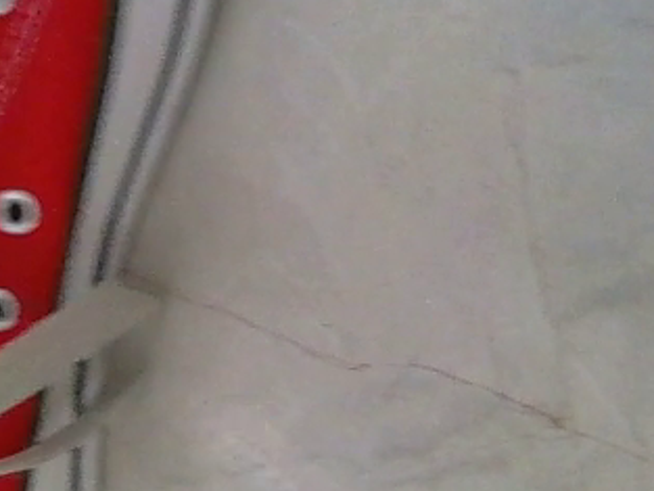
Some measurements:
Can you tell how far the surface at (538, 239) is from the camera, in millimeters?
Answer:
About 140 millimeters.
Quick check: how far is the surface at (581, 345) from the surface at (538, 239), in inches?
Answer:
About 0.7 inches.
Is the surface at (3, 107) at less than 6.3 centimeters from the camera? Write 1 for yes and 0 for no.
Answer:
0
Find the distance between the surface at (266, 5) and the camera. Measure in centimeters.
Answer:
About 16.4 centimeters.
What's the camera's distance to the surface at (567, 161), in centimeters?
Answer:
About 13.8 centimeters.
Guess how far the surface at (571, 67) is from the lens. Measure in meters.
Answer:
About 0.137 meters.
